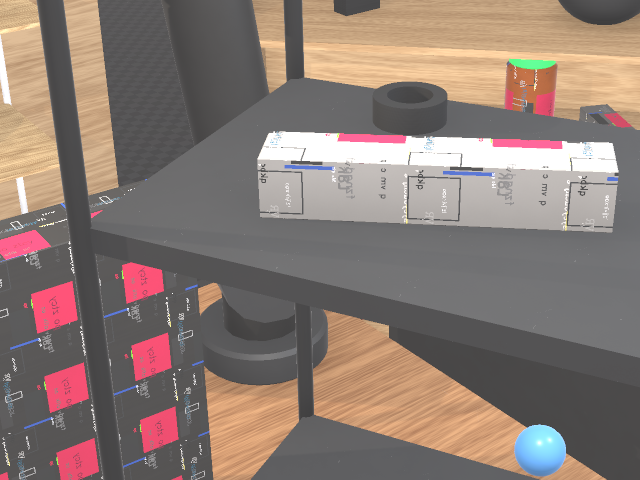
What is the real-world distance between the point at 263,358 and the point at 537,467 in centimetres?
27.6

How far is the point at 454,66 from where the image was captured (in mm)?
2017

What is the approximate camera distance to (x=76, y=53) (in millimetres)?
2097

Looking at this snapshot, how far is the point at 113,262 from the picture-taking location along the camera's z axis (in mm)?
803

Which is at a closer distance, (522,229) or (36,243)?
(522,229)

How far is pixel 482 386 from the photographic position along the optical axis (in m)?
1.394

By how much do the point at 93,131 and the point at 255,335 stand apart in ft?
3.799

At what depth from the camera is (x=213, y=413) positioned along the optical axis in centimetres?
107.7

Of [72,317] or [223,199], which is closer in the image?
[223,199]

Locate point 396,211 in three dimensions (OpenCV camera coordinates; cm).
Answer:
(4.4, -1.6, 67.5)

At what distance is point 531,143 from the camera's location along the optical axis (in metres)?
0.680

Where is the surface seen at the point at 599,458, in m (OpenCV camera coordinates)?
(0.301, 0.235, 1.267)

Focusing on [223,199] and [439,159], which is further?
[223,199]

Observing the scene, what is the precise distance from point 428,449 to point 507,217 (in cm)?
38.2

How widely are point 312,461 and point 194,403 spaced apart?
0.143 meters

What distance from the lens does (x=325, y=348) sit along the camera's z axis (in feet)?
3.760

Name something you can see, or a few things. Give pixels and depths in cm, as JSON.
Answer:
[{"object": "box", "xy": [439, 181], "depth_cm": 66.2}, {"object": "ball", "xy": [540, 450], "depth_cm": 96.6}]

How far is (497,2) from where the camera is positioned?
190.5 centimetres
